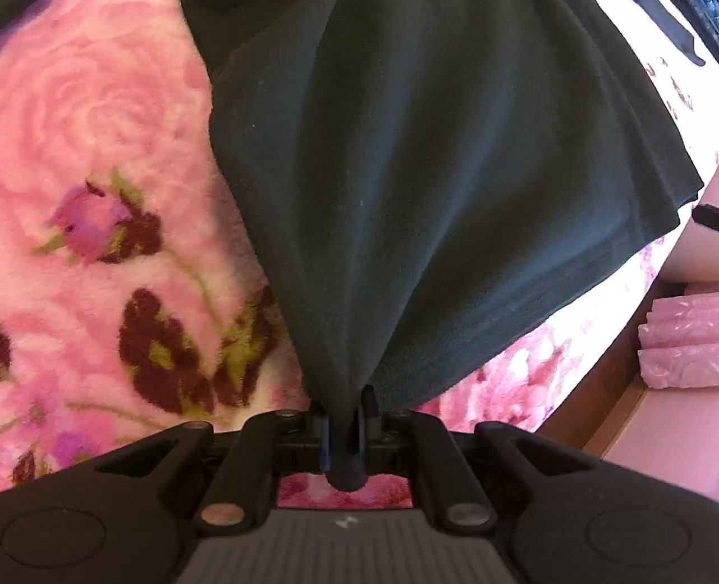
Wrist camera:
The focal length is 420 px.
the spot at pixel (307, 257) depth value = 13 cm.
Euclidean the spot at pixel (386, 358)–the spot at pixel (582, 254) = 13 cm.
depth at the spot at pixel (621, 229) = 22 cm.
camera depth of the spot at pixel (386, 358) = 15 cm.
the spot at pixel (582, 254) z distance from camera = 20 cm.
